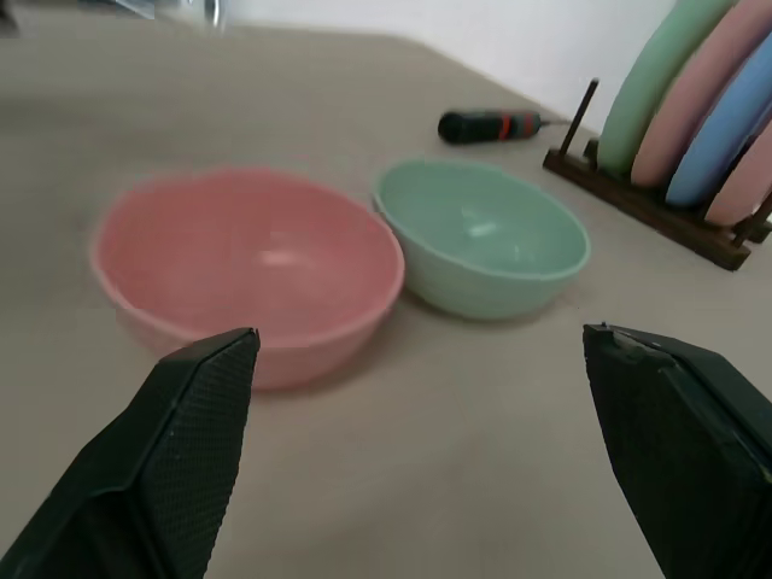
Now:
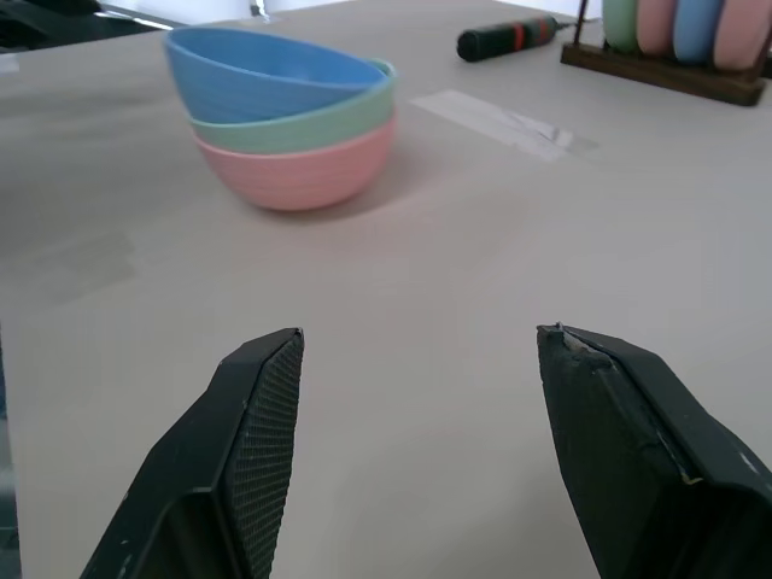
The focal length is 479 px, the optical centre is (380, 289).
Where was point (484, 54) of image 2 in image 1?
[466, 139]
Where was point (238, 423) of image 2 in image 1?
on the gripper
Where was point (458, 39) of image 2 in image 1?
[442, 117]
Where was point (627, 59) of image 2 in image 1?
[612, 184]
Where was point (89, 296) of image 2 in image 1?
out of view
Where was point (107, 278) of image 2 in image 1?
out of view
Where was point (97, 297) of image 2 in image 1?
out of view
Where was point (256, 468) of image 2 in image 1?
on the gripper
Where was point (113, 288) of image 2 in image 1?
out of view
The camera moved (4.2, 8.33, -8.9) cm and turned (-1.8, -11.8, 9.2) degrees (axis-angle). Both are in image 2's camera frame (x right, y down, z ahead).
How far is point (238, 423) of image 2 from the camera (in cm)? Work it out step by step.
Same point in image 1: it moves with the camera, so can't triangulate
Depth ≈ 6.4 cm
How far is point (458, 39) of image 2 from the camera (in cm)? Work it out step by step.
Same point in image 1: (442, 117)
Lens distortion: small
Corrected for the turn = (442, 117) rotated by (1.8, 11.8, -9.2) degrees = (516, 75)
Disparity in x = 516 - 458 = 58 px
Pixels from centre = 516 - 380 = 136 px
Depth = (focal length · move right - pixels from centre · move ahead) / disparity = (479 · 4.2 - 136 · (-8.9)) / 58 = (2011.8 - (-1210.4)) / 58 = 3222.2 / 58 = 55.6 cm
